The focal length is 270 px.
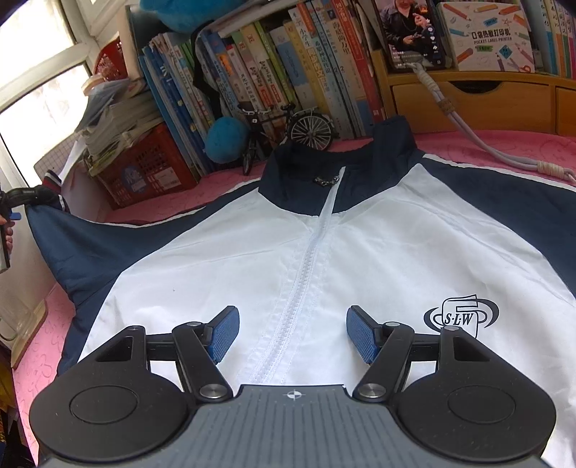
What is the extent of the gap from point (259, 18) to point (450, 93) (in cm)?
28.1

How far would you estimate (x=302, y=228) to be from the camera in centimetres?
24.4

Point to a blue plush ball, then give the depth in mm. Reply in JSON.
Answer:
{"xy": [225, 138], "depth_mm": 388}

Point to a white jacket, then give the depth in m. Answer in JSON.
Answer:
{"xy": [360, 245], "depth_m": 0.200}

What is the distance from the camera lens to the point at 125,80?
36.0cm

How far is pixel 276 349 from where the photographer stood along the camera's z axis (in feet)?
0.52

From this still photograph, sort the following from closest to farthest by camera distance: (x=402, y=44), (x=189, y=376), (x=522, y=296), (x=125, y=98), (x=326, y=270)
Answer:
(x=189, y=376) < (x=522, y=296) < (x=326, y=270) < (x=402, y=44) < (x=125, y=98)

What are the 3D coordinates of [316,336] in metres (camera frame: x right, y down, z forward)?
(0.013, 0.053, 0.156)

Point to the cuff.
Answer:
(53,179)

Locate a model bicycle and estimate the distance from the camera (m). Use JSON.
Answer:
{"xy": [288, 130], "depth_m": 0.388}

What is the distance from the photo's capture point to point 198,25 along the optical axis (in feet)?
1.00

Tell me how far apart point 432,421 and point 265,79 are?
44.1 cm

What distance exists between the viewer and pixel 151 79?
354 millimetres

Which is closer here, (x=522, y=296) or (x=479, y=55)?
(x=522, y=296)

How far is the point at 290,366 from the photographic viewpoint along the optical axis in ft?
0.48

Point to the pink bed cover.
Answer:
[39, 345]

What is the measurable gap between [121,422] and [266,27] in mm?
463

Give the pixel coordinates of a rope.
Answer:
(467, 133)

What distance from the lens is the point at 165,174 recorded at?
49.1 cm

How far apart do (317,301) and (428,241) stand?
0.290 feet

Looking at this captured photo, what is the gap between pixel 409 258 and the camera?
0.566ft

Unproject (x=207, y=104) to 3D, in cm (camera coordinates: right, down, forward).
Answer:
(-14.5, -24.2, 39.1)

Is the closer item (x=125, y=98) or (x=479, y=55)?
(x=479, y=55)
